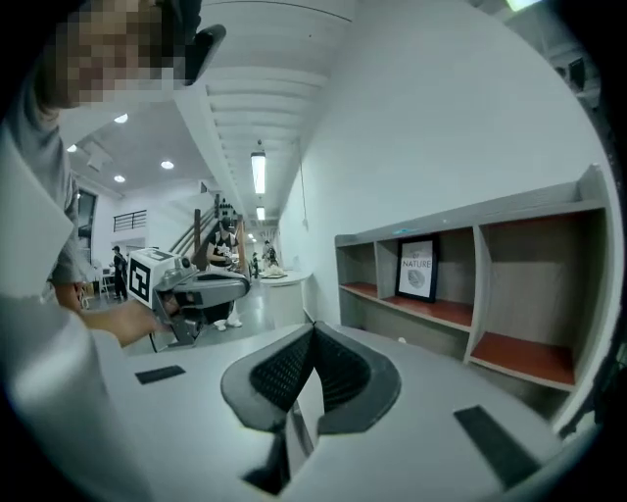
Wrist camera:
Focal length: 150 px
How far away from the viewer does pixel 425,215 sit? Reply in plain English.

Depth: 41.3 centimetres.

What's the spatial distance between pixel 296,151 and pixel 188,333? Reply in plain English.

Estimated: 240.5 centimetres.

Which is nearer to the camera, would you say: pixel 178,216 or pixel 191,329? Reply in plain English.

The nearer one is pixel 191,329.

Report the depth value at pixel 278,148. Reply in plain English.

It's roughly 203.1 centimetres from the lens.

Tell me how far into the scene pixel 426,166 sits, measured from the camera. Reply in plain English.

It's 37.5 centimetres away.

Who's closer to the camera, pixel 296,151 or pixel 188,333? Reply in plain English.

Should be pixel 188,333.

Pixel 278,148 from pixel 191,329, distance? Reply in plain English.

My estimate is 255.9 centimetres.

